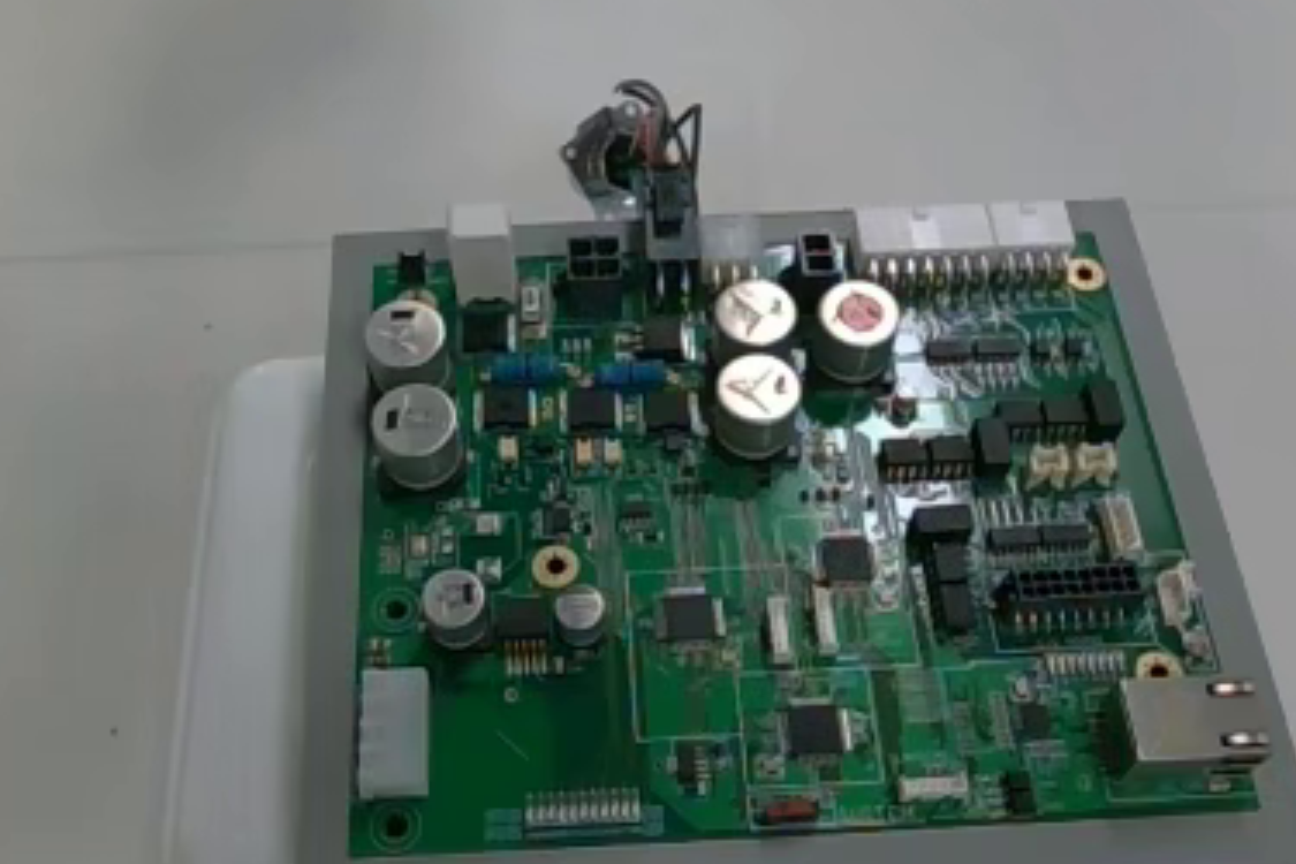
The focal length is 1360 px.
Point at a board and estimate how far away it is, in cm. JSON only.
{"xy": [810, 634], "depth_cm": 27.1}
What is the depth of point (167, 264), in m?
0.502
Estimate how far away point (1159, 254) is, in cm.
49.9
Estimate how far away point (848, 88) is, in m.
0.545
